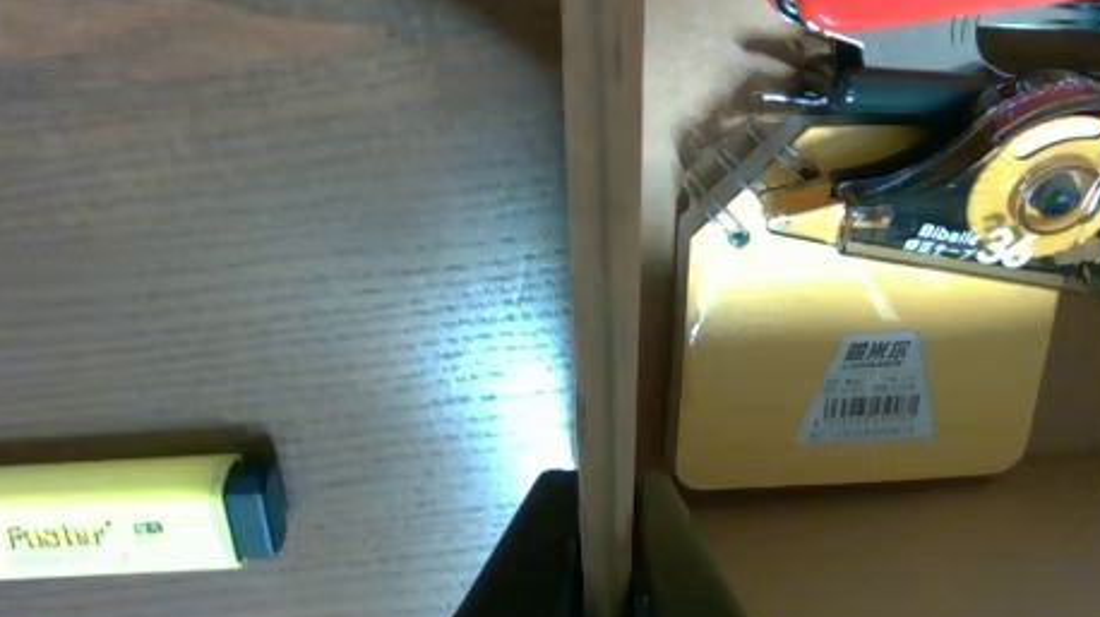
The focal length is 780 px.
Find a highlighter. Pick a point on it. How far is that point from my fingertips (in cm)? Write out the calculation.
Where the fingertips would meet: at (591, 512), depth: about 9.5 cm
Highlighter: at (147, 514), depth: about 16.4 cm
Forward = object depth - fingertip depth = 16.4 - 9.5 = 6.9 cm
Right of the fingertips: about -9.5 cm
Down from the fingertips: about 2.6 cm
Total distance = sqrt(forward^2 + right^2 + down^2) = sqrt(6.9^2 + (-9.5)^2 + 2.6^2) = 12.0 cm
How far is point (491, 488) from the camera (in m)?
0.185
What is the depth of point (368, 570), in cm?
19.1
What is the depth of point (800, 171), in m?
0.147
